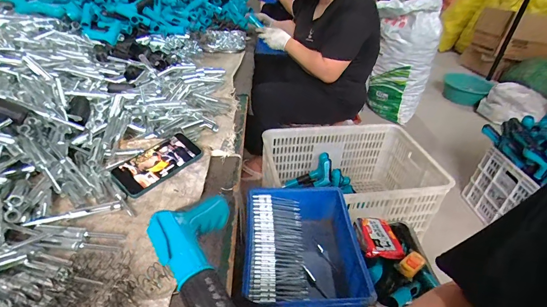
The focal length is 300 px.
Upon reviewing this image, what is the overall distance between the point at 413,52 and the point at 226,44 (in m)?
1.070

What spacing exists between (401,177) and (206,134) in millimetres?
932

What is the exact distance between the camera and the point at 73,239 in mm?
435

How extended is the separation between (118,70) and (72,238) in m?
0.583

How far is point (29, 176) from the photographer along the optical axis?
54.7 cm

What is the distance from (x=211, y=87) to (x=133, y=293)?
61.9cm

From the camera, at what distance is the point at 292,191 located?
842 mm

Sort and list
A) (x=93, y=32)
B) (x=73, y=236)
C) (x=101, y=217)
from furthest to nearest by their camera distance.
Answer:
(x=93, y=32) → (x=101, y=217) → (x=73, y=236)

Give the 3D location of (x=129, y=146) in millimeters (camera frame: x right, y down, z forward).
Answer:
(-300, -15, 623)

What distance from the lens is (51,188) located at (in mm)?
496

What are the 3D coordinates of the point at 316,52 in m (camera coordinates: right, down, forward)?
(0.160, -0.374, 1.108)

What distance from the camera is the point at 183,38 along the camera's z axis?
1185 mm

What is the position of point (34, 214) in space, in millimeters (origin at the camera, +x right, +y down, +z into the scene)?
(-369, 95, 461)

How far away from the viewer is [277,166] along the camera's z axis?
131.2 cm

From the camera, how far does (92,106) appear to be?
0.646m

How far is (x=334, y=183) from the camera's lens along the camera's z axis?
1235 mm

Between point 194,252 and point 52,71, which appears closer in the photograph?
point 194,252

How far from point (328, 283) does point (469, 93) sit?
6.929 feet

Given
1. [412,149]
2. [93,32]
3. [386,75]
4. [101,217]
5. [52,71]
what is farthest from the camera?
[386,75]

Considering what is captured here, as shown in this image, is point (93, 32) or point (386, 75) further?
point (386, 75)

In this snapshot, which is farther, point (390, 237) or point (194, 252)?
point (390, 237)

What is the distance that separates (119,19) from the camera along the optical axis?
1076mm

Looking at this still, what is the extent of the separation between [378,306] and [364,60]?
2.817 feet
